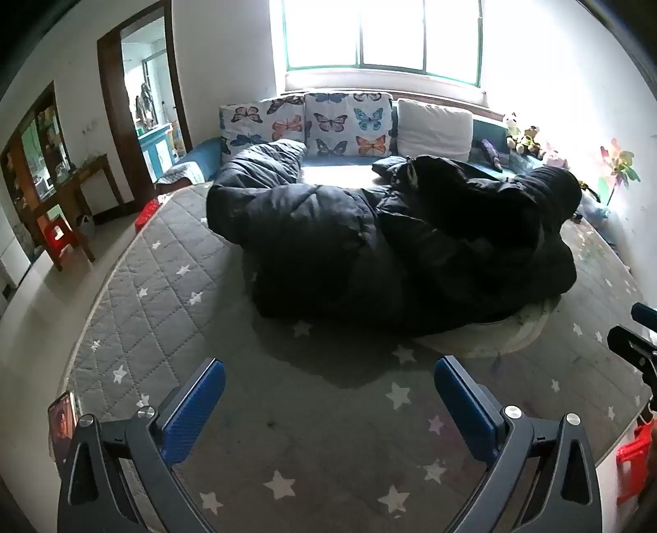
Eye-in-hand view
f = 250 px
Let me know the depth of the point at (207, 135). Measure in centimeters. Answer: That's 157.5 cm.
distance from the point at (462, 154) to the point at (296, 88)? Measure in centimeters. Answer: I get 157.4 cm.
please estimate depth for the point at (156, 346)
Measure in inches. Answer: Approximately 9.7 in.
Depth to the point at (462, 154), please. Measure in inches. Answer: 59.9 in.
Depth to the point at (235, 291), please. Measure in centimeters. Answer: Roughly 30.3 cm from the viewpoint.
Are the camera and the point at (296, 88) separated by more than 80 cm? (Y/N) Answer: Y.
